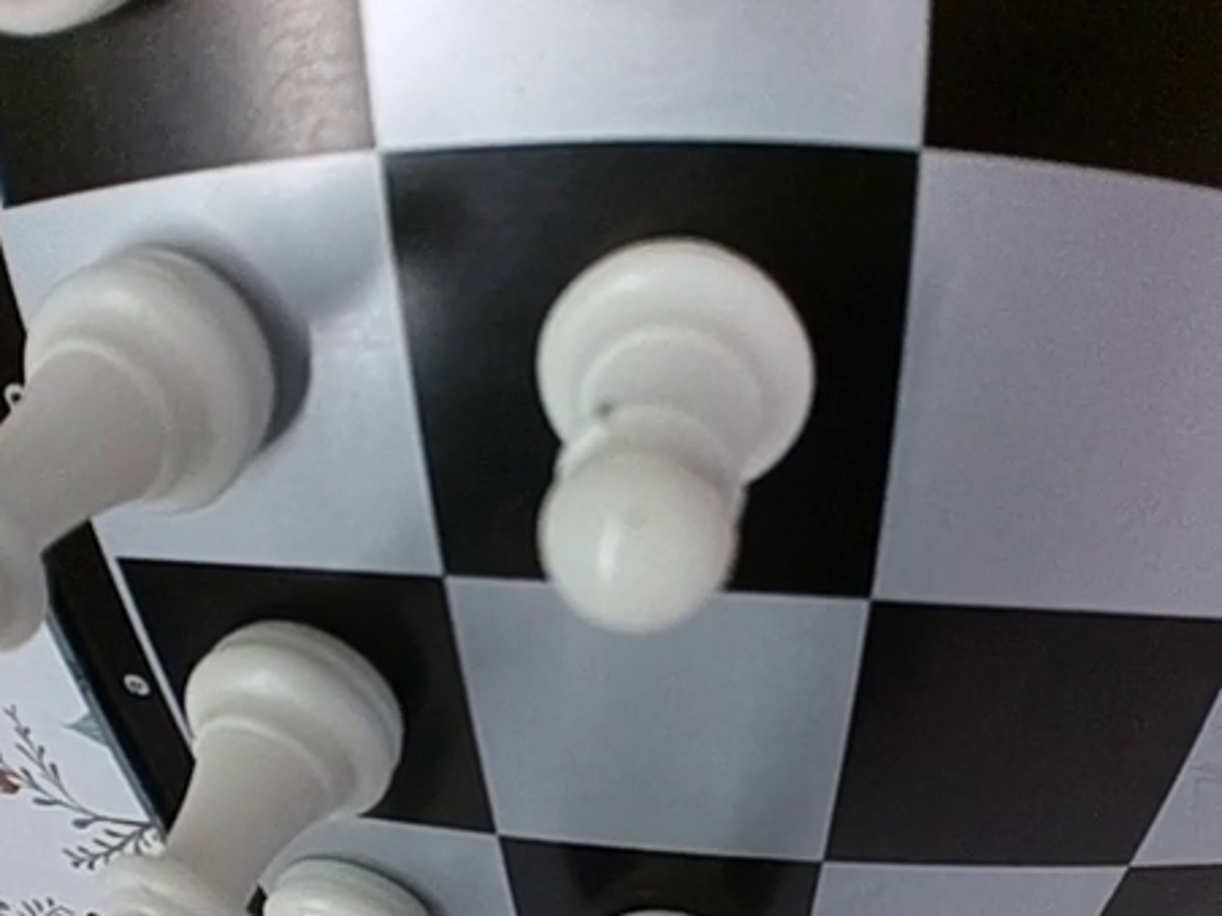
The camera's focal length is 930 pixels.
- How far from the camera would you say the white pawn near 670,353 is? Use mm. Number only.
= 48
